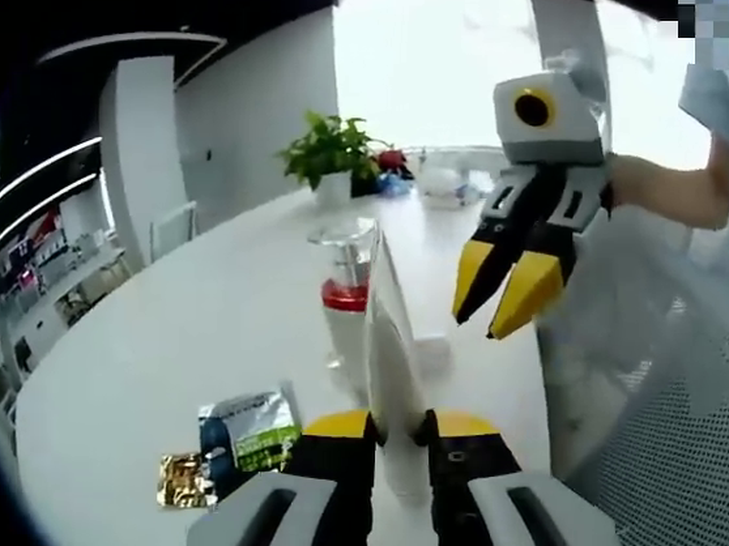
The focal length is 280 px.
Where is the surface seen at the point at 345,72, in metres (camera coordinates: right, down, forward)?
(-0.211, -1.726, 1.924)

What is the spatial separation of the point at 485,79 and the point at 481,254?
2.250 m

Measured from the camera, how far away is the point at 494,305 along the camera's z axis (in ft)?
1.131

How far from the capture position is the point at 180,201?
7.552ft

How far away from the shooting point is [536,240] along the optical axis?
128 millimetres

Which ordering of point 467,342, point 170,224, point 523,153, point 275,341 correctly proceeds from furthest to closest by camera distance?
1. point 170,224
2. point 275,341
3. point 467,342
4. point 523,153

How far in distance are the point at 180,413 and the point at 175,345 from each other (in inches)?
6.16

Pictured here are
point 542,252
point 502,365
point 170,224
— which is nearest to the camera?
point 542,252

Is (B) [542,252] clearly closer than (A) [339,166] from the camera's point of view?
Yes

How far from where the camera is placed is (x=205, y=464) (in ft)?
0.597

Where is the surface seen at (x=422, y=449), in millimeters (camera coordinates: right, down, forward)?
(24, 76, 100)

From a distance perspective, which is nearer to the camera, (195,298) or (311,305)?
(311,305)

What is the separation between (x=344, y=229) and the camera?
0.172 meters

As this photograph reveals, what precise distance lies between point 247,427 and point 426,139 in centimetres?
222.6

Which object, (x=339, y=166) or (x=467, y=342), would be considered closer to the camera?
(x=467, y=342)

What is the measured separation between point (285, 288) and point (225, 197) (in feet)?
9.195

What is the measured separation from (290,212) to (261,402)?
0.918 meters

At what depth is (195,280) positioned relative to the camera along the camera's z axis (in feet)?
1.928

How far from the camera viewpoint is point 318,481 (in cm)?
5.9

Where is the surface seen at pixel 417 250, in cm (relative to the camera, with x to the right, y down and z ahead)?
(10.6, -4.7, 55.1)

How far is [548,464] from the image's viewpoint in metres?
0.141

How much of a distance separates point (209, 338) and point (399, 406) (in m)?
0.377

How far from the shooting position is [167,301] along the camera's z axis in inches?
20.17
